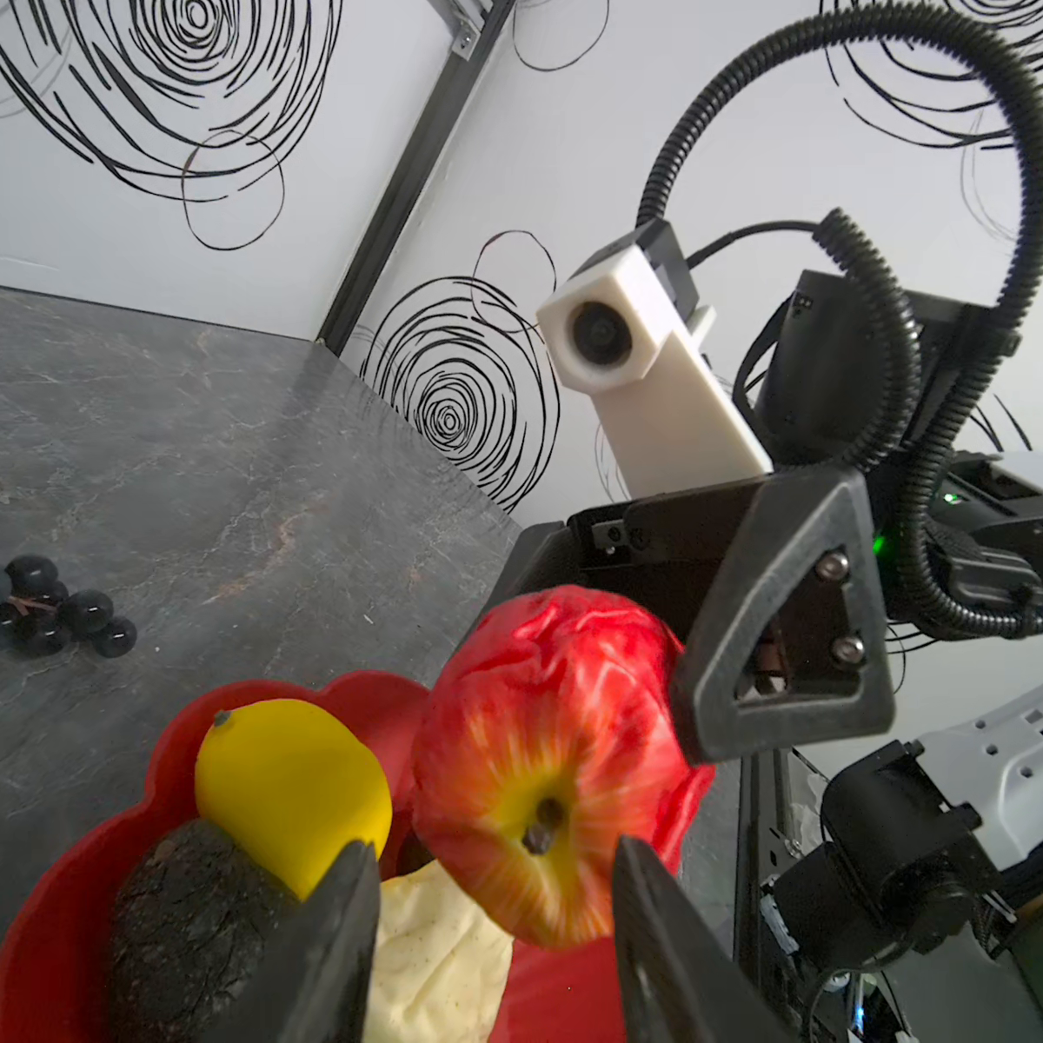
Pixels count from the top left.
<question>From this photo, how wide is the red apple seen at <547, 758>?</question>
<answer>About 6.8 cm.</answer>
<question>The lemon seen at <292, 784> — depth?</question>
<answer>Roughly 20.9 cm.</answer>
